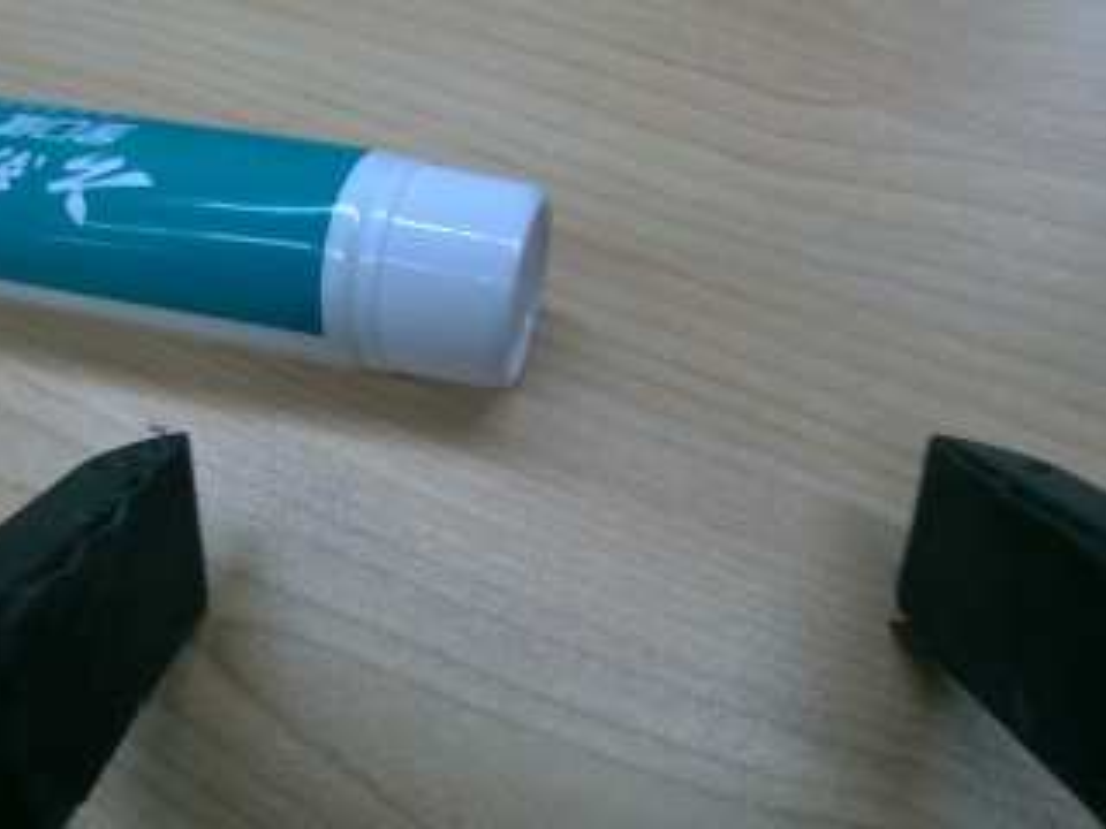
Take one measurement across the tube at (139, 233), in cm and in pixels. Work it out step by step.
True span: about 2.7 cm
Edge pixels: (127, 321), (156, 122)
Span in the image = sqrt((156 - 127)^2 + (321 - 122)^2) = 201 px
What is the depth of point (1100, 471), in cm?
10.9
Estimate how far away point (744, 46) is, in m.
0.15
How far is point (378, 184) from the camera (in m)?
0.09
